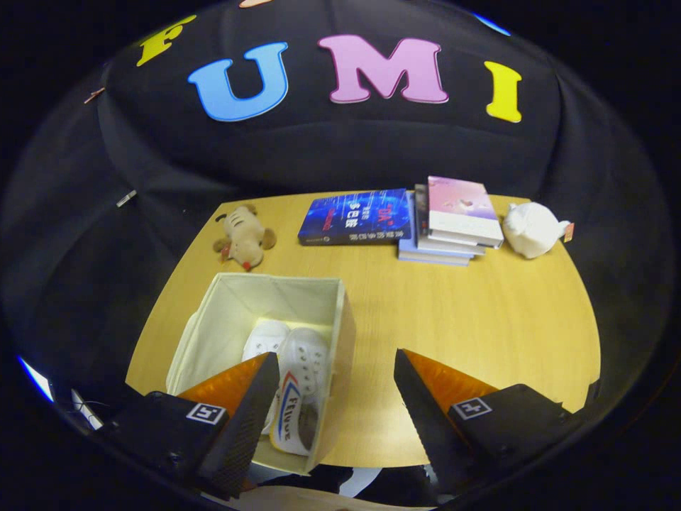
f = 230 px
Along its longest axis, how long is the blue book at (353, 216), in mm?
Approximately 263 millimeters.
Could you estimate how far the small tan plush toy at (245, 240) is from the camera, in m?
Approximately 0.546 meters.
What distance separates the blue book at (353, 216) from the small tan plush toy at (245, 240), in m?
Approximately 0.275 meters.
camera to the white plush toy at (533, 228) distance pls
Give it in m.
Approximately 0.381 meters.
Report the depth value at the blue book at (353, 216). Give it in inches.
Approximately 21.1 inches.
